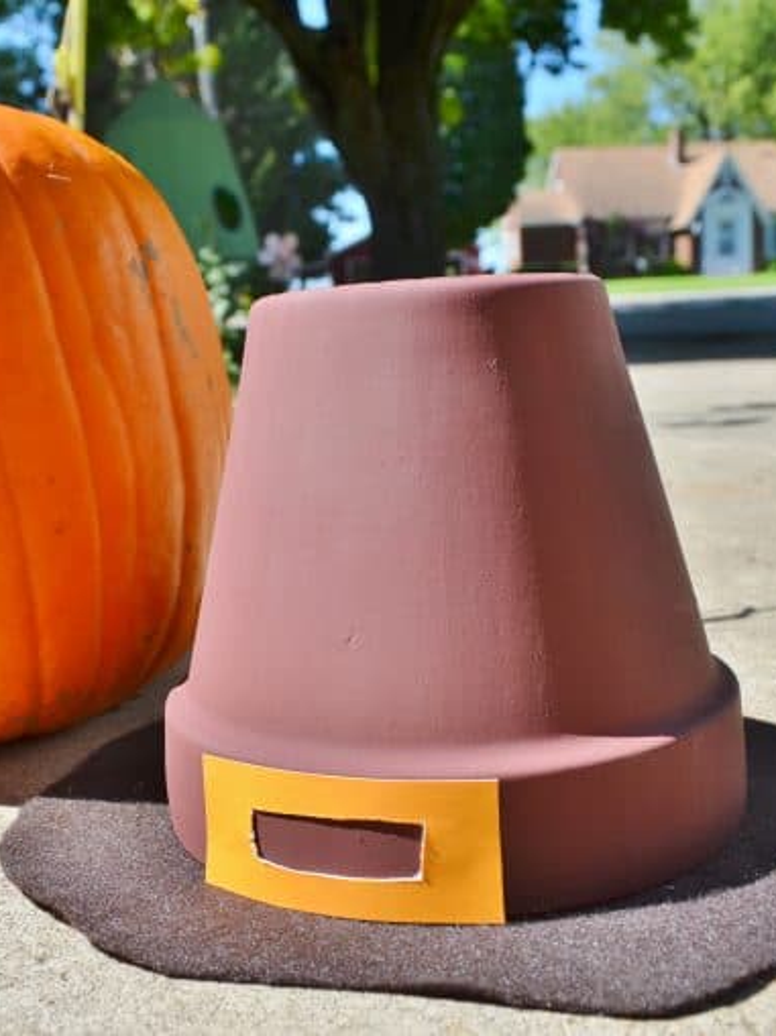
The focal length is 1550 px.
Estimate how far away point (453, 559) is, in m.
0.408
